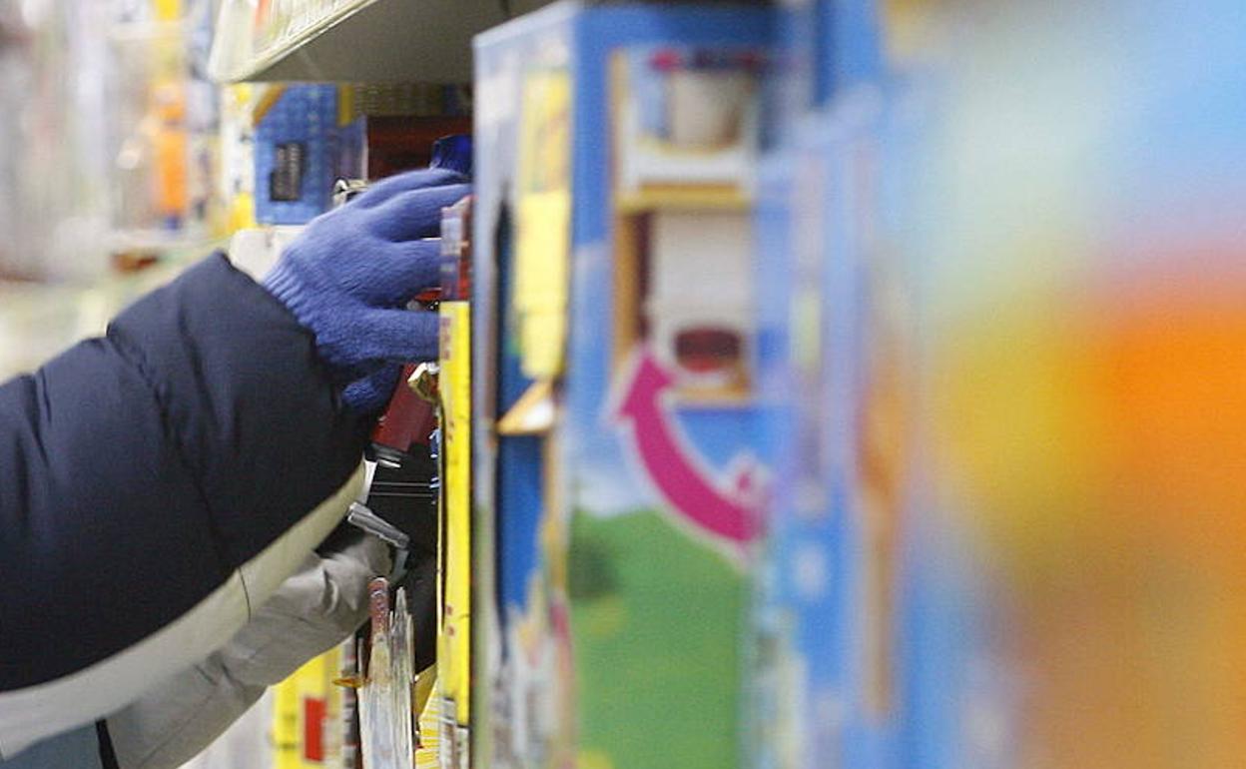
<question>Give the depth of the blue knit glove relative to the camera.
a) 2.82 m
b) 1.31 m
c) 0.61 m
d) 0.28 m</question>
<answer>b) 1.31 m</answer>
